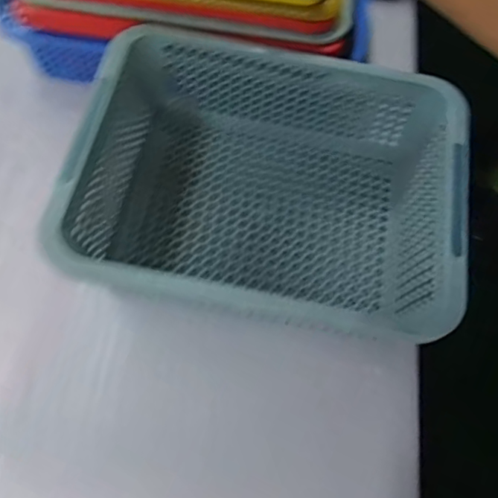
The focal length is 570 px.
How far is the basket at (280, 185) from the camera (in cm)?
61.0
